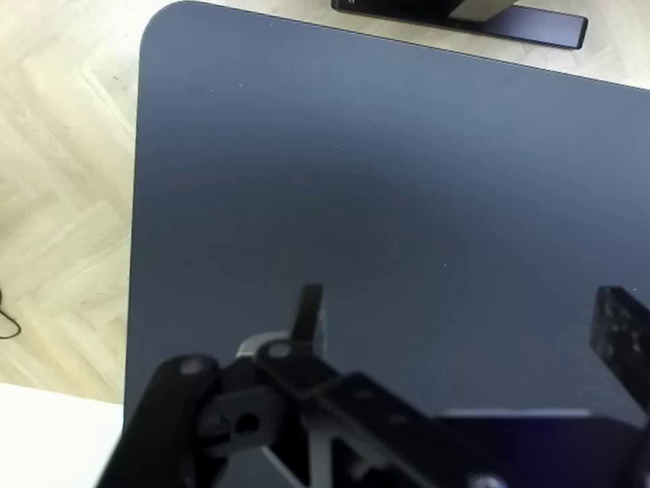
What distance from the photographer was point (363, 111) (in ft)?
1.71

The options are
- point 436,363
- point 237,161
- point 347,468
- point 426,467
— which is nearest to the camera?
point 426,467

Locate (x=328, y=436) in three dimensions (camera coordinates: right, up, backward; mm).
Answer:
(1, -36, -93)

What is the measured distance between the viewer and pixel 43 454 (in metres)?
1.48

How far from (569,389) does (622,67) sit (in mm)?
952

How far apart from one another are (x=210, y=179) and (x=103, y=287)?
104.9cm

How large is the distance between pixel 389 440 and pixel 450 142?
480 mm

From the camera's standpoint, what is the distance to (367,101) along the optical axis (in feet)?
1.69

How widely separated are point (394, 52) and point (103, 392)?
1435mm

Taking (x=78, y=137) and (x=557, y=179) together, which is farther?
(x=78, y=137)

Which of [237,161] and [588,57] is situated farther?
[588,57]

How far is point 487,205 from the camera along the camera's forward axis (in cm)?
53.7

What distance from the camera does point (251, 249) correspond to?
1.868 feet

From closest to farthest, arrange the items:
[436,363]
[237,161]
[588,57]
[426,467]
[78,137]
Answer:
1. [426,467]
2. [237,161]
3. [436,363]
4. [588,57]
5. [78,137]

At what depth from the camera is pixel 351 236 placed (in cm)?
55.7

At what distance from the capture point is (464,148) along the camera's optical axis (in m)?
0.52

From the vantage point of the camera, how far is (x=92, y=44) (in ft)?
4.18

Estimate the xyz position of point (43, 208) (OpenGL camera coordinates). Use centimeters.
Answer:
(-74.7, 9.5, -140.2)

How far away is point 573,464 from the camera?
0.262 feet

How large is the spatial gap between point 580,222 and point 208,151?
416 millimetres

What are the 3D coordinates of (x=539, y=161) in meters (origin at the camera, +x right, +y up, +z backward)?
(0.232, 0.089, -0.520)

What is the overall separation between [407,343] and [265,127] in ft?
0.97

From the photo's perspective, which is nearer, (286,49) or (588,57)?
(286,49)
